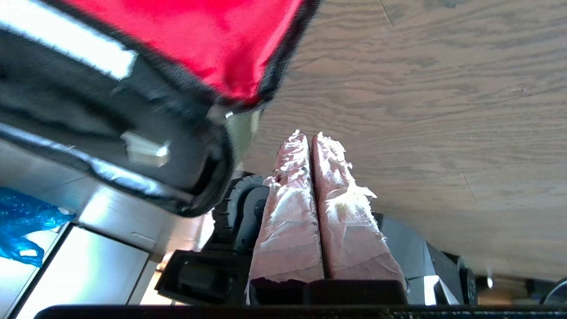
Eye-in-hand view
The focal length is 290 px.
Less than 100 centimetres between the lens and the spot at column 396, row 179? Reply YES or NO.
YES.
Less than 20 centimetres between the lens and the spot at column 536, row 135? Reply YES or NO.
NO.
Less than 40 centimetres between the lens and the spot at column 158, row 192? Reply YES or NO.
YES.
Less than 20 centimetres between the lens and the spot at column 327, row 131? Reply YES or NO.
NO.
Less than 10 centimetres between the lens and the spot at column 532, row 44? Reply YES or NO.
NO.
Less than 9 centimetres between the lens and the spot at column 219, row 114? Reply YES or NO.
NO.
